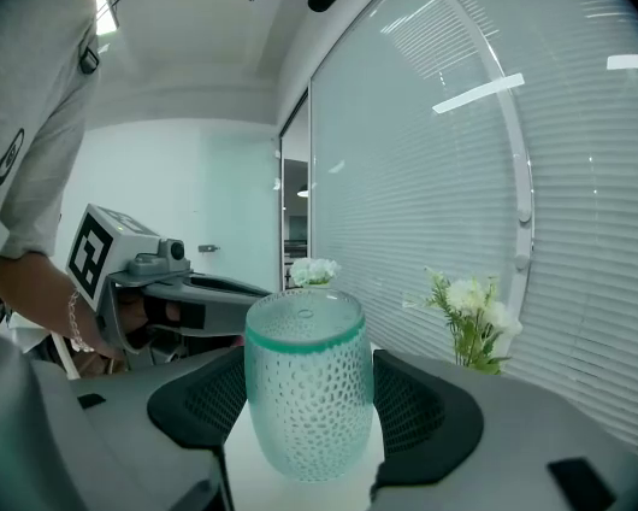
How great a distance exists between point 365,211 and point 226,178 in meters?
1.668

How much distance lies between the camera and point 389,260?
2.102 feet

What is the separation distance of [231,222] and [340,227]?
136.6cm

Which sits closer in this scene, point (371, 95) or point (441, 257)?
point (441, 257)

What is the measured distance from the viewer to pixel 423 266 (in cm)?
51.7

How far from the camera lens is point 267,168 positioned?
1903 mm

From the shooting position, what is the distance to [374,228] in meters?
0.698

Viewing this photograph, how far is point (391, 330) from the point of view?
626 mm

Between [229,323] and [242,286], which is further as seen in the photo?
[242,286]

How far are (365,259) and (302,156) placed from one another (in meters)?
1.856

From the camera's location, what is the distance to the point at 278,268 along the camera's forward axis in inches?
79.88

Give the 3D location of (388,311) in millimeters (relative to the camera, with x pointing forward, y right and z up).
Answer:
(647, 263, -211)

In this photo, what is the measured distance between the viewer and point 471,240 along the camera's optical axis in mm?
383

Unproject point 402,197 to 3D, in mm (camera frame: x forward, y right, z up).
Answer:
(573, 285, 198)

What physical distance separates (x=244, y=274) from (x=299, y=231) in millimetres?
782

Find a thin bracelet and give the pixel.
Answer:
(72, 319)

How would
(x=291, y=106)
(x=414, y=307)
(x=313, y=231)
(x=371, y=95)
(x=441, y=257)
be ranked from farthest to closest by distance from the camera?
(x=291, y=106) > (x=313, y=231) > (x=371, y=95) > (x=414, y=307) > (x=441, y=257)

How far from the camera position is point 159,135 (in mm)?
1369
